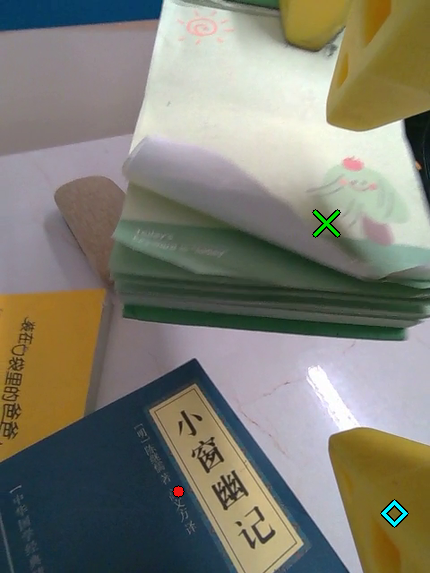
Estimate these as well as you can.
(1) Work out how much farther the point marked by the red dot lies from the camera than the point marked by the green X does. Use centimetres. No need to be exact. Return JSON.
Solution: {"value_cm": 7}
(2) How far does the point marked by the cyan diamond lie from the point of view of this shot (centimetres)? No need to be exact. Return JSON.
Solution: {"value_cm": 6}
